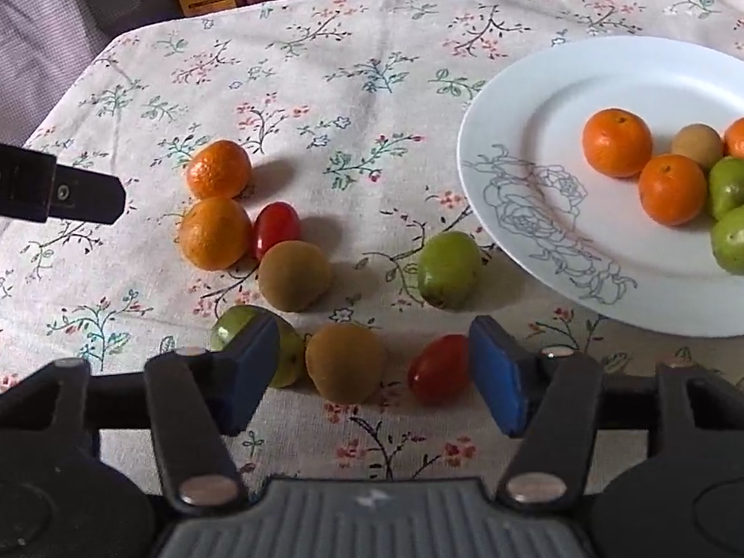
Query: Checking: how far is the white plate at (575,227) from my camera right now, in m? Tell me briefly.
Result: The white plate at (575,227) sits 0.225 m from the camera.
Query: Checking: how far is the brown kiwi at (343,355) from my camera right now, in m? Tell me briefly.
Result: The brown kiwi at (343,355) sits 0.181 m from the camera.
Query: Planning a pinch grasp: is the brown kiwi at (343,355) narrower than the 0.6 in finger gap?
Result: No.
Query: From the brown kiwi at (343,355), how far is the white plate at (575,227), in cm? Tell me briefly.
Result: The distance from the brown kiwi at (343,355) to the white plate at (575,227) is 11.3 cm.
